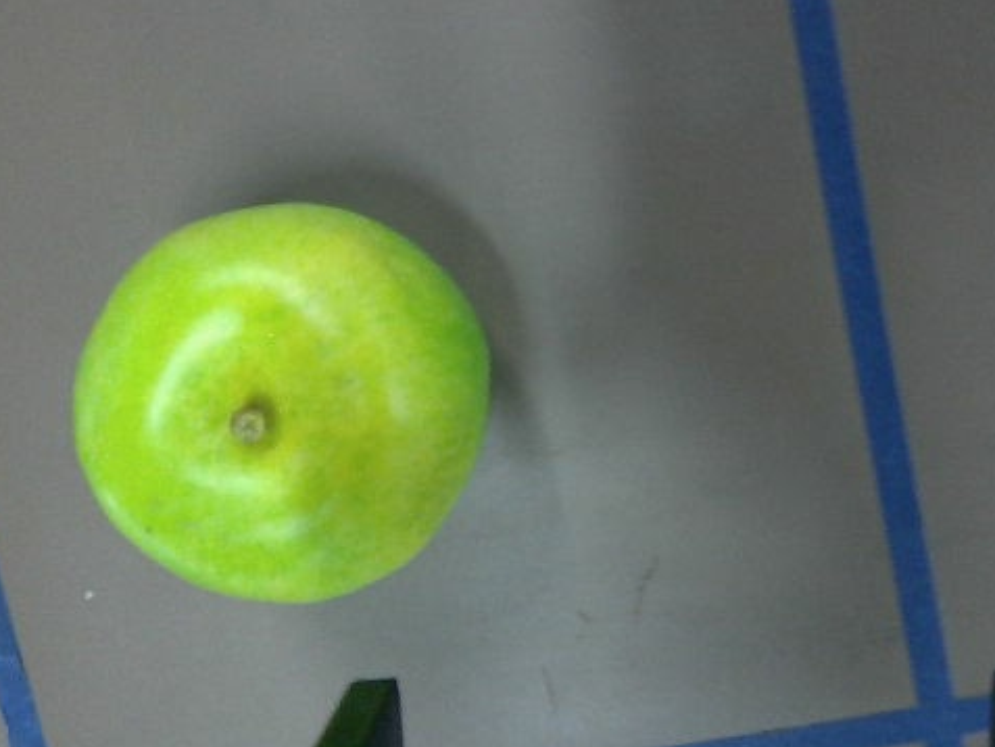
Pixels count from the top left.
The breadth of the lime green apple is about 3.2 in.
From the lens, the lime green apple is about 7.4 in away.
